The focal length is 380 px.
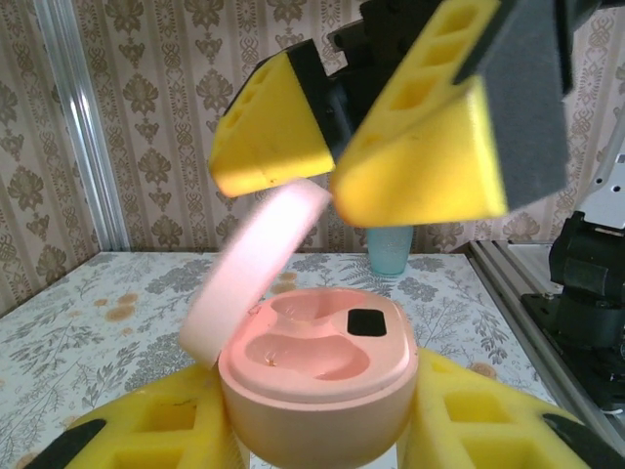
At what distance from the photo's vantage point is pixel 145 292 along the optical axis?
600mm

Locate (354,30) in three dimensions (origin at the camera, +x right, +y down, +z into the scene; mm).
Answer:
(17, -89, 165)

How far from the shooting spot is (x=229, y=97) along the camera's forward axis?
0.680m

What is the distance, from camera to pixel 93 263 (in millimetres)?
712

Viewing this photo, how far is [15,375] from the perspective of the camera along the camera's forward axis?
0.431 metres

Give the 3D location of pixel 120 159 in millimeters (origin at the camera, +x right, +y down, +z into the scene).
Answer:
(-385, -148, 745)

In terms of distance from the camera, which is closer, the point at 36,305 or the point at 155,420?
the point at 155,420

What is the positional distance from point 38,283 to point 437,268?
666 millimetres

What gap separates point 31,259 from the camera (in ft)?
2.024

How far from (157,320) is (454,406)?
1.723ft

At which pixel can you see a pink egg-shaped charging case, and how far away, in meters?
(317, 365), 0.070 meters

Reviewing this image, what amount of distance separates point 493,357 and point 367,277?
0.231m

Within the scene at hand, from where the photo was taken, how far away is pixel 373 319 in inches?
3.25

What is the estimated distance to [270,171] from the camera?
16.3 cm

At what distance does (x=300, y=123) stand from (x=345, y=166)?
0.288 feet

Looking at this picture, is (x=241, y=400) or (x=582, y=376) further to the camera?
(x=582, y=376)

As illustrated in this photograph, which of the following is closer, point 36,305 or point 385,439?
point 385,439

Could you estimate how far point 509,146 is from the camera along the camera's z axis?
0.278 feet
